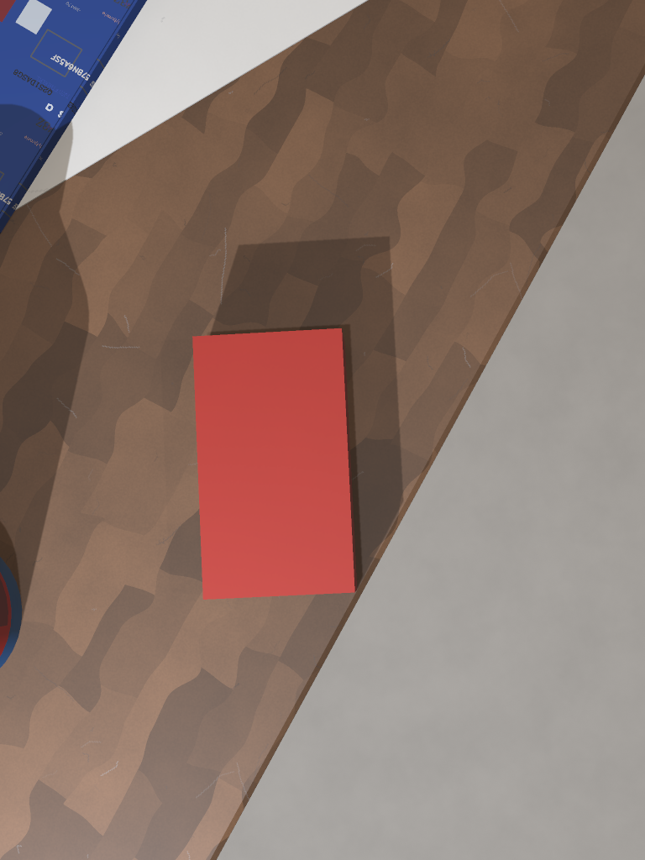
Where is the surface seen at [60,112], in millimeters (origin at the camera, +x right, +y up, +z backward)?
(-98, 119, -522)

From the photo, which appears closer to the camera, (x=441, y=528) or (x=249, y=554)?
(x=249, y=554)

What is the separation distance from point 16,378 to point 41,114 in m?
0.10

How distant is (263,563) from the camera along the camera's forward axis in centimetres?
48.1

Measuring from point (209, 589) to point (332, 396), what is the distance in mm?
79

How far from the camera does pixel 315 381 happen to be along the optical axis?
1.593 feet

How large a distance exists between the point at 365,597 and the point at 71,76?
96.4cm

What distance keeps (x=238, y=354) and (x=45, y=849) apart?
19.5 cm

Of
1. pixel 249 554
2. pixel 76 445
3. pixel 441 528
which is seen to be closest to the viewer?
pixel 249 554

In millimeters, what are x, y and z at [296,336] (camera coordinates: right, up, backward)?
(-9, 33, -487)

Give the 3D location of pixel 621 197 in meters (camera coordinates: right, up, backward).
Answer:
(0.311, 0.241, -1.451)

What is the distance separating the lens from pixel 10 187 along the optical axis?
20.51 inches

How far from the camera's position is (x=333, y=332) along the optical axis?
1.597ft

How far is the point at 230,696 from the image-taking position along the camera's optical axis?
51.1 centimetres

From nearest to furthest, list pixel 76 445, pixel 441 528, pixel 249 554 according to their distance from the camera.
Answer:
1. pixel 249 554
2. pixel 76 445
3. pixel 441 528

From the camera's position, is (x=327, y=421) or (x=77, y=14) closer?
(x=327, y=421)

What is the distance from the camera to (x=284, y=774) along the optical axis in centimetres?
141.7

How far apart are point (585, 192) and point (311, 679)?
1.04 metres

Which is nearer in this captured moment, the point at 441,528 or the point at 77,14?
the point at 77,14

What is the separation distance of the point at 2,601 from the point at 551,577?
0.99 m

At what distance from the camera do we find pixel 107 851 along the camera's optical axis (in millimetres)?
509

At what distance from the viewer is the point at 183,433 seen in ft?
1.71

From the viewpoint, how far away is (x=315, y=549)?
481mm
